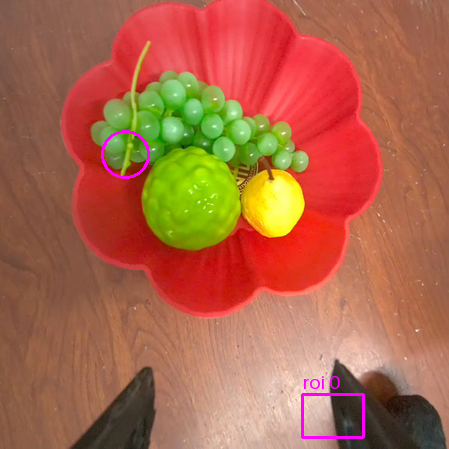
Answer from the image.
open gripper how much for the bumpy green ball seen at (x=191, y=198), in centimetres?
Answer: roughly 7.4 centimeters
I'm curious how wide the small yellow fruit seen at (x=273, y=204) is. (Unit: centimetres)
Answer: roughly 5.5 centimeters
